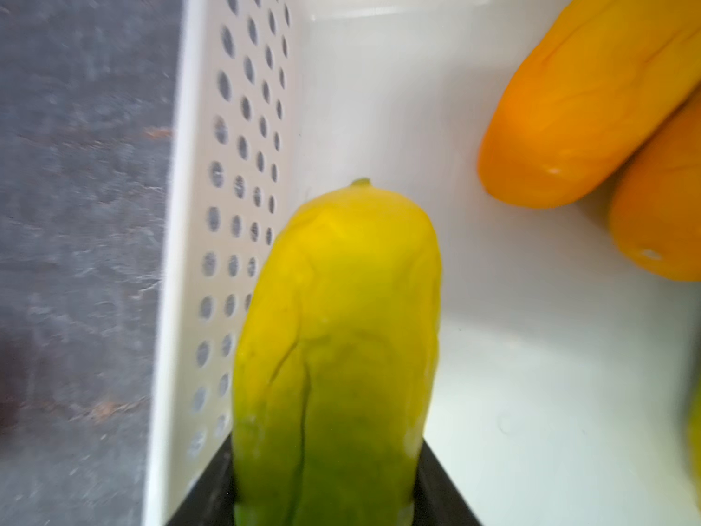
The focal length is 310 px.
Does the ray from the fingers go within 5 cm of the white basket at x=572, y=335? no
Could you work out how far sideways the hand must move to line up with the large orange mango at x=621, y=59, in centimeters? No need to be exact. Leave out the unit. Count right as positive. 10
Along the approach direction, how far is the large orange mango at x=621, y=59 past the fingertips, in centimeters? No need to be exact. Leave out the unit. 6
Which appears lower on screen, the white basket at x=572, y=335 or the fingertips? the fingertips
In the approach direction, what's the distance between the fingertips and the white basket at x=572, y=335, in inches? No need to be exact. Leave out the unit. 2
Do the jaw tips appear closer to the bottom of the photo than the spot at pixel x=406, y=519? no
